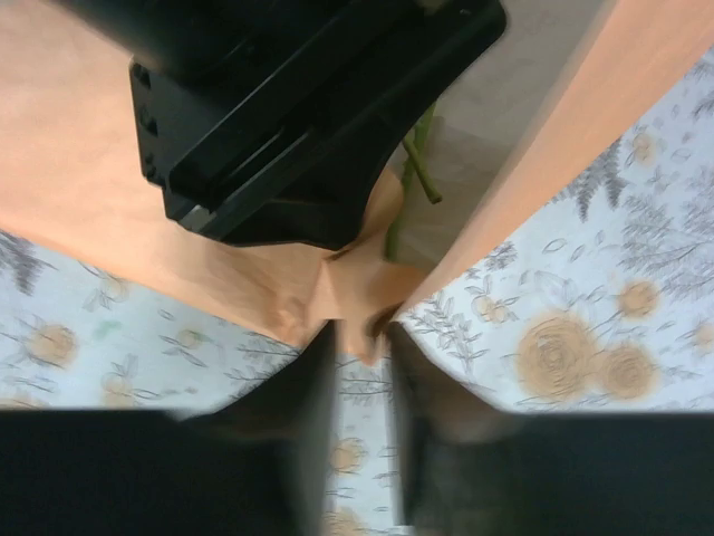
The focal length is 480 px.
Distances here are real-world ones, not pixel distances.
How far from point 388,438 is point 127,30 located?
0.20m

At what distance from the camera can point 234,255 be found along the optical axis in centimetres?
21.7

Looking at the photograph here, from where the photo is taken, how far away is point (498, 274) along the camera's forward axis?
0.24 meters

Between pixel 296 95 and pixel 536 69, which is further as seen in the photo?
pixel 536 69

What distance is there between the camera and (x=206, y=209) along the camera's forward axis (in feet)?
0.42

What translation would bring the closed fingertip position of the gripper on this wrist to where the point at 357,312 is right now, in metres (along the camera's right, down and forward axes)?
(-0.002, -0.001, 0.063)

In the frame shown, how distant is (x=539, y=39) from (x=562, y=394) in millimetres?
184

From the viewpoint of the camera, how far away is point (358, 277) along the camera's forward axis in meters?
0.22

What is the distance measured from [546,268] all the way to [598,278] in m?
0.03

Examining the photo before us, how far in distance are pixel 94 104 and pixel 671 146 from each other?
285mm

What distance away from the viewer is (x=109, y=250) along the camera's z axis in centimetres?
20.8

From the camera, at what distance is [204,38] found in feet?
0.35

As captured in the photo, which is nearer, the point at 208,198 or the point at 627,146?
the point at 208,198

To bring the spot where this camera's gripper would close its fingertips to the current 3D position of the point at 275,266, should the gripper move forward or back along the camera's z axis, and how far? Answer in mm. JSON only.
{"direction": "forward", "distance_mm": 73}

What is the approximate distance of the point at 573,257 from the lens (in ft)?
0.81

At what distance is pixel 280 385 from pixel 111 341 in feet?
0.51

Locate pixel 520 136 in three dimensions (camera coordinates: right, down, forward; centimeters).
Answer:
(8.3, -6.7, 24.5)

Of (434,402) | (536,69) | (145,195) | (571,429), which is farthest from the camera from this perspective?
(536,69)

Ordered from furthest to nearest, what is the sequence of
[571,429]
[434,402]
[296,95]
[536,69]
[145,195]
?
[536,69]
[145,195]
[296,95]
[434,402]
[571,429]

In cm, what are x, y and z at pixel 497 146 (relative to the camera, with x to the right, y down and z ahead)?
(7.1, -6.1, 24.3)

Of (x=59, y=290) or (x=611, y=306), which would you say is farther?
(x=611, y=306)

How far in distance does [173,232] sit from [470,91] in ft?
0.52

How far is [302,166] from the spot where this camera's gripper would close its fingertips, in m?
0.05

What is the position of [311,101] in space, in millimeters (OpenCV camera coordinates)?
(-11, -41, 120)

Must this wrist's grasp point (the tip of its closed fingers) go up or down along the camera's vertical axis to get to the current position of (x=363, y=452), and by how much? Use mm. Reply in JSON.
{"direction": "down", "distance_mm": 68}

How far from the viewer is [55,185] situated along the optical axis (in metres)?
0.20

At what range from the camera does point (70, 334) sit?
21.2 cm
